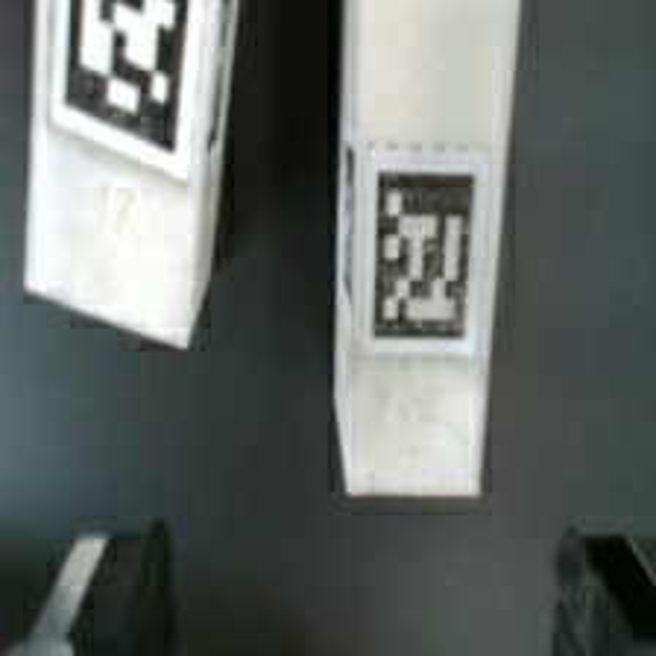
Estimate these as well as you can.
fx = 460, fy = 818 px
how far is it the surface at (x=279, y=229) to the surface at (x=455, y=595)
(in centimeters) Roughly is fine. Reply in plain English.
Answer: That's roughly 9 centimeters.
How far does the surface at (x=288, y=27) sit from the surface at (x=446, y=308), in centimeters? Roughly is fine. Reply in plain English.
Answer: 5 centimeters or so.
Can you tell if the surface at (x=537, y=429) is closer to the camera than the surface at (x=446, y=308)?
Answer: no
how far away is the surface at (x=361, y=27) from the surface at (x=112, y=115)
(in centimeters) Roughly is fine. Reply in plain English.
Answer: That's roughly 5 centimeters.
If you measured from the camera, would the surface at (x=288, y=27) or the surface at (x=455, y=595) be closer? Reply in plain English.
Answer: the surface at (x=288, y=27)
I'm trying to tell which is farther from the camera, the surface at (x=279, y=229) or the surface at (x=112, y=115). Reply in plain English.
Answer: The surface at (x=279, y=229), it's more distant.
